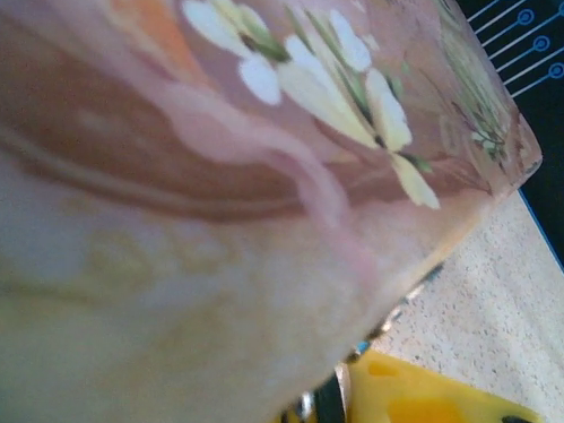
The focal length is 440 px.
**Question:** I need to know: is the point at (x=444, y=282) over 37 cm from the camera?
**Answer:** Nope.

**Question:** I need to know: is the point at (x=471, y=370) over 46 cm from the camera?
**Answer:** Nope.

**Question:** I need to know: is the point at (x=400, y=322) over 9 cm from the camera?
**Answer:** Yep.

**Question:** I need to know: is the point at (x=390, y=379) over 10 cm from the camera?
**Answer:** Nope.

**Question:** I need to know: is the point at (x=462, y=319) over 10 cm from the camera?
**Answer:** Yep.

**Question:** I need to know: is the point at (x=442, y=296) over 40 cm from the camera?
**Answer:** Nope.

